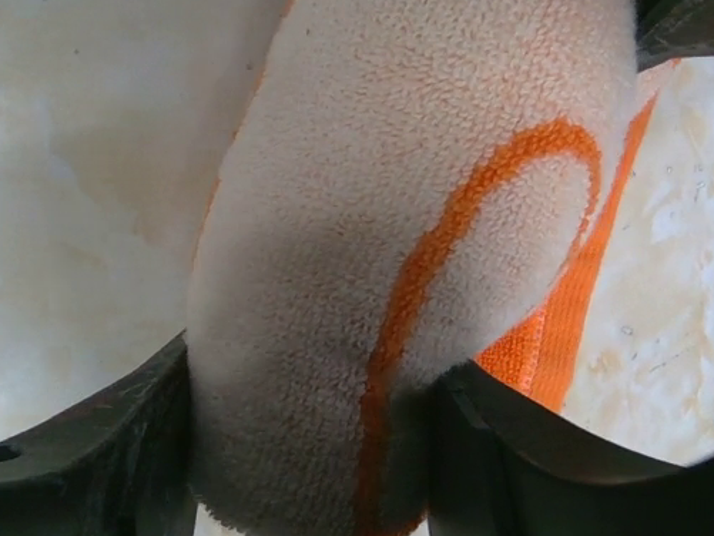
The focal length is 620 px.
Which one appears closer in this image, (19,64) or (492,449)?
(492,449)

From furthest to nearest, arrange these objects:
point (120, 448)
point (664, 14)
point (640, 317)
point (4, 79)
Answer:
point (640, 317)
point (4, 79)
point (664, 14)
point (120, 448)

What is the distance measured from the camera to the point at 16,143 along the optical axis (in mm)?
126

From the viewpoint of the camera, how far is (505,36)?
94 millimetres

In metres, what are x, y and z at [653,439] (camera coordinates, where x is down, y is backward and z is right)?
(0.070, -0.258, 0.122)

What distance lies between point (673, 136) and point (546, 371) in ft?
0.302

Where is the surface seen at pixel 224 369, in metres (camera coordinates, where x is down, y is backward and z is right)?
(0.017, -0.104, -0.023)

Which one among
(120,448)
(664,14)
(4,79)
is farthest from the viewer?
(4,79)

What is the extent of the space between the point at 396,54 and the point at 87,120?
0.242 feet

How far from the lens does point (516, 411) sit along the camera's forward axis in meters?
0.093

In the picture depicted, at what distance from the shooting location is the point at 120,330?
0.483ft

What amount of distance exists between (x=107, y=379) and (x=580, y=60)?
0.125 m

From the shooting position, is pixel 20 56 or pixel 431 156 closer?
pixel 431 156

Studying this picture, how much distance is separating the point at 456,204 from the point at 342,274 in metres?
0.021

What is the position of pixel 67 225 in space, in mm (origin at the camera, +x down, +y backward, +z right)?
(-9, -135, -65)

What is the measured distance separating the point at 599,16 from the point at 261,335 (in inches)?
2.91

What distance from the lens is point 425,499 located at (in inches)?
4.51

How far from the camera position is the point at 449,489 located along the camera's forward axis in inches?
3.86

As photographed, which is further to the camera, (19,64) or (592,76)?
(19,64)

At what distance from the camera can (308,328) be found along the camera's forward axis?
0.099 metres

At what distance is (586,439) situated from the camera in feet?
0.271

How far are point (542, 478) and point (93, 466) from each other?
0.047 meters

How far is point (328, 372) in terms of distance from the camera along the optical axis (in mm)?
100
